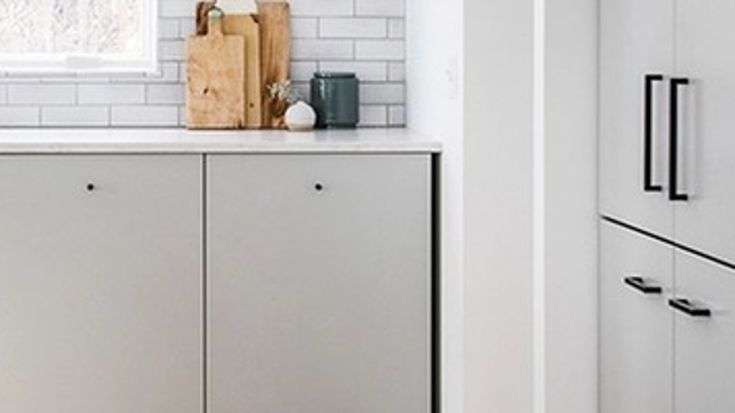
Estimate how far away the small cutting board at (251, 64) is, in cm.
597.3
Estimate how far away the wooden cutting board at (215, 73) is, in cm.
591.4
